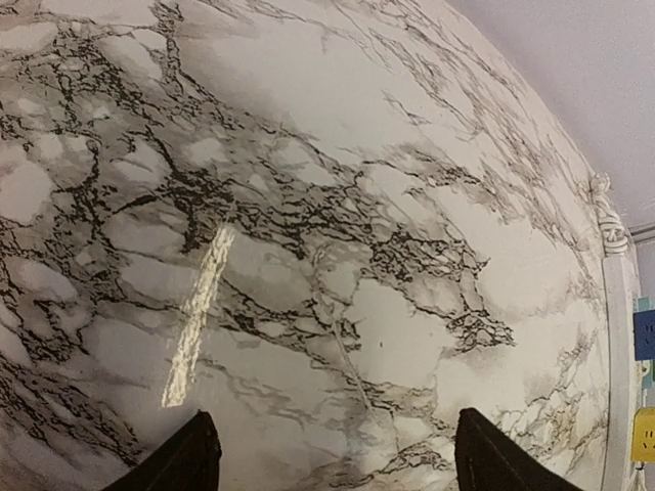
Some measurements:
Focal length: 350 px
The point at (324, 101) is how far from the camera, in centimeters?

Around 15.4 centimeters

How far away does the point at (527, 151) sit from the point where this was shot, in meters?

Around 0.272 meters

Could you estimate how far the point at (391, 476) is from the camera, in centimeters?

Around 12.6 centimeters

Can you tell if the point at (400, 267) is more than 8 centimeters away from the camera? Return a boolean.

True

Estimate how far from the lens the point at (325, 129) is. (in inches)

Around 5.9 inches

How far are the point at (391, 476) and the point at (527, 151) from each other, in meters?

Around 0.282 meters

